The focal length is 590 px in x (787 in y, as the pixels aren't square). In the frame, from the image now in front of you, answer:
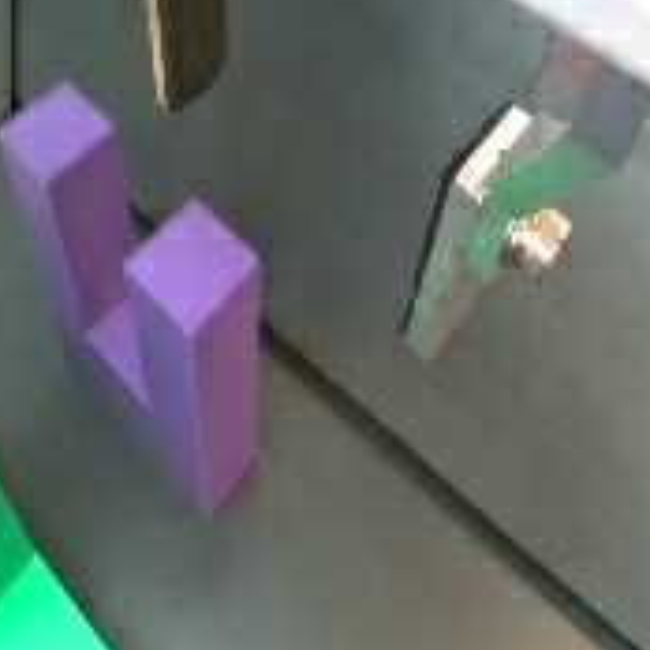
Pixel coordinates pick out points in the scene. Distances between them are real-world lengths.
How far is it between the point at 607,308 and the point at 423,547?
0.331 ft

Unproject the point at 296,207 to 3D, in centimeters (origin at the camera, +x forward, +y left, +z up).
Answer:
(27.5, 1.4, 4.2)

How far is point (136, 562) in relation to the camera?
0.232 metres

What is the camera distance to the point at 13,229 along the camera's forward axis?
0.302m

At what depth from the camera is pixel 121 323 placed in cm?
24.0

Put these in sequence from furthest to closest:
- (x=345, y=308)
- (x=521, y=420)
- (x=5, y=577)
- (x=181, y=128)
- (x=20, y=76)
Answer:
(x=20, y=76)
(x=181, y=128)
(x=345, y=308)
(x=521, y=420)
(x=5, y=577)

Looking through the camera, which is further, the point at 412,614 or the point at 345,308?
the point at 345,308

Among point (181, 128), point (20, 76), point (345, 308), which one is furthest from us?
point (20, 76)

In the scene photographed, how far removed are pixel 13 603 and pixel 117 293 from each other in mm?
101

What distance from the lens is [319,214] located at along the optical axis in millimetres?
272

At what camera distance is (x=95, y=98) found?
315 mm

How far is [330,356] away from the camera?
27.0 centimetres

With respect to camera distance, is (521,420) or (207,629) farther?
(521,420)

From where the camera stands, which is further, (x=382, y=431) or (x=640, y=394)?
(x=382, y=431)

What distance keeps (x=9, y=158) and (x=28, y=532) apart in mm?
115

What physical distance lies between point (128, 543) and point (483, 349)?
0.518 ft

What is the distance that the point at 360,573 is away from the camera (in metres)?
0.242

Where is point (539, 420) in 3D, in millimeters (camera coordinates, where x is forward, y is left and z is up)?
(243, -84, -28)

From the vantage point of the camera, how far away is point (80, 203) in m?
0.202

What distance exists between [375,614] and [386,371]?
7.5 centimetres

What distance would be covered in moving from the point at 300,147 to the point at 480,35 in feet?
0.278

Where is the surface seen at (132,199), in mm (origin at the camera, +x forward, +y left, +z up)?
(307, 104, 51)

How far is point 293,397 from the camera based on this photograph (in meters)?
0.276
